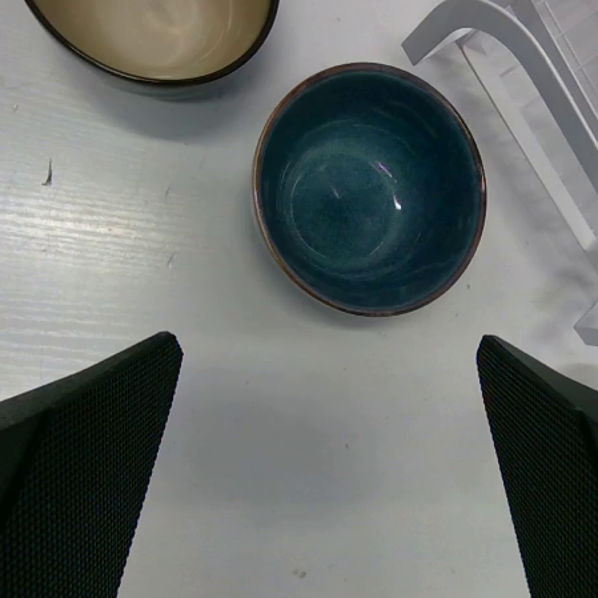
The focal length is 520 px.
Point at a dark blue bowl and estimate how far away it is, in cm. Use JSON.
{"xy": [370, 177], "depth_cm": 34.6}
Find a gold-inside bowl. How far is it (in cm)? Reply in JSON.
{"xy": [157, 21], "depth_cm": 30.1}
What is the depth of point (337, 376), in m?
0.342
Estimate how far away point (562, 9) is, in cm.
42.2
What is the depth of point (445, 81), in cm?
38.1
